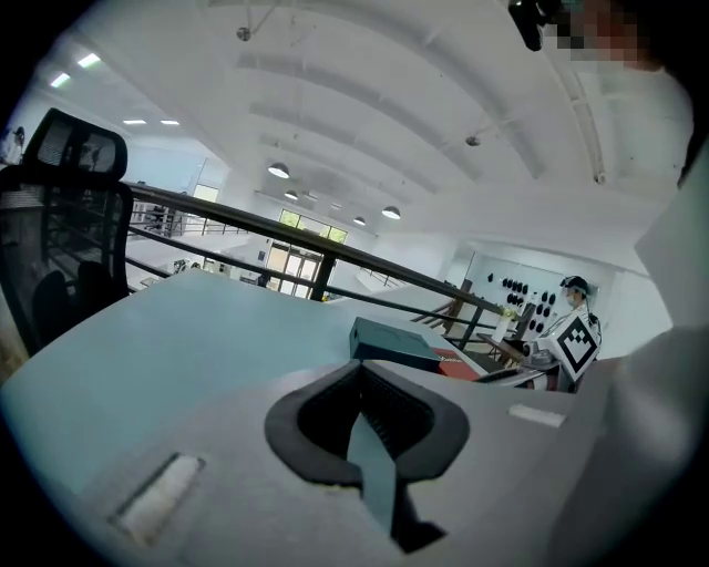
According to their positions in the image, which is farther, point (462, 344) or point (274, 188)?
point (274, 188)

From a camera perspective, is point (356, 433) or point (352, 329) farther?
point (352, 329)

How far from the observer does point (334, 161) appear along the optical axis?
4.24 meters

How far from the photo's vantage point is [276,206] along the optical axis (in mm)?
5646

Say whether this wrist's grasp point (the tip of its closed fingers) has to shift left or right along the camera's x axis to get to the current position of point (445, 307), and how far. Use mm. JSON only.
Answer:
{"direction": "right", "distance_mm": 1774}

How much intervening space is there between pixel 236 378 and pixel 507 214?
15.650 feet

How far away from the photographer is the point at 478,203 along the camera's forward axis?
11.523ft

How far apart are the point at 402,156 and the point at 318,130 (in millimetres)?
2156

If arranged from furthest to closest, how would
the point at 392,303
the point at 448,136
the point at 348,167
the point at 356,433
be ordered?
the point at 348,167 > the point at 448,136 > the point at 392,303 > the point at 356,433

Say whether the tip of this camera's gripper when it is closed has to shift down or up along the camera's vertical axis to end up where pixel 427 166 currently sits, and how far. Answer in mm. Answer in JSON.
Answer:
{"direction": "up", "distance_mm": 2842}

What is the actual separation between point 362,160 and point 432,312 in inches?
177.15

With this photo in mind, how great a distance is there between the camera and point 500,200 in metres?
3.02

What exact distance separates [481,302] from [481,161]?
11.019 feet

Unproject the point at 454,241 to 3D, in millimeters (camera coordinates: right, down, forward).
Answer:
(2606, -996, 4036)

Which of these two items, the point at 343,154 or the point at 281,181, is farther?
the point at 281,181

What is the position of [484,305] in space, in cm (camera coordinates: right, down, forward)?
(113.6, 23.1, 126.9)

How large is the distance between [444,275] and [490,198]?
7.531 ft

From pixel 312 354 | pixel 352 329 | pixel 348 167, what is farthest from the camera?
pixel 348 167

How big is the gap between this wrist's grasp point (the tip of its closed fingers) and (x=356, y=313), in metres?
0.65

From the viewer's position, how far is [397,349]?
0.40 meters

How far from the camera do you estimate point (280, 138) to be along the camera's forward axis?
352.6 centimetres

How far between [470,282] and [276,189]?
6.73 m

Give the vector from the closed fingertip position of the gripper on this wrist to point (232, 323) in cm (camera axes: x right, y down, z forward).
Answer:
(-31.7, 5.8, 24.1)

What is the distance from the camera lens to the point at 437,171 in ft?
11.54

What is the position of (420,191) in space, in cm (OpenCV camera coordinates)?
(192.6, -268.5, 455.8)

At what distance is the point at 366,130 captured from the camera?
2951mm

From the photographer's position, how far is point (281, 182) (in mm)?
5266
